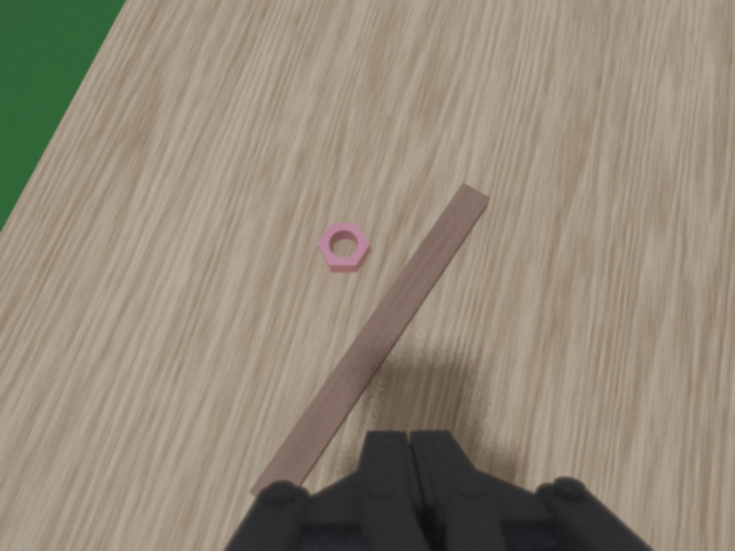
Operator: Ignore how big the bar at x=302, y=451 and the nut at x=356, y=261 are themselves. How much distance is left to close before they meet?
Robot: 2.3 centimeters
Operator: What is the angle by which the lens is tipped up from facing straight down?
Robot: 18°
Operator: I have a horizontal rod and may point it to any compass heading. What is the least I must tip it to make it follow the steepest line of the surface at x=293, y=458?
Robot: 0°
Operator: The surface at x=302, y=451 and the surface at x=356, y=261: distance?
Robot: 10.3 centimeters
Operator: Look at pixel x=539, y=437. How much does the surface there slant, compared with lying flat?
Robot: 0°
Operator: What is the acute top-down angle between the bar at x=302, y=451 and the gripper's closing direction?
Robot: 55°
